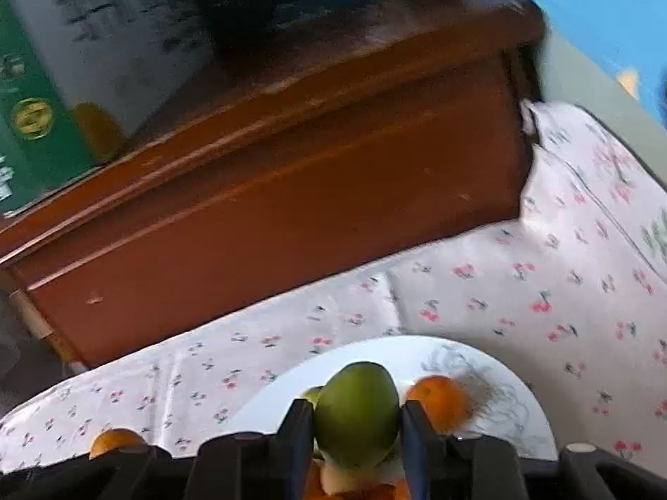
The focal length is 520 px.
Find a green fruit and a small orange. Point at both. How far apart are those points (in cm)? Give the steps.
Green fruit: pixel (358, 402), depth ≈ 13.7 cm
Small orange: pixel (440, 395), depth ≈ 26.9 cm
Difference across the image ≈ 5.1 cm
Depth difference = 26.9 - 13.7 = 13.2 cm
Straight-line distance = sqrt(difference across the image^2 + depth difference^2) = sqrt(5.1^2 + 13.2^2) = 14.2 cm
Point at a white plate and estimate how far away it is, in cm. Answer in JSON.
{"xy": [507, 411], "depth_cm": 26.3}
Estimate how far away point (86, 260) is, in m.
0.39
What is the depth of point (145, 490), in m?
0.08
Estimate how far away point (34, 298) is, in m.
0.41
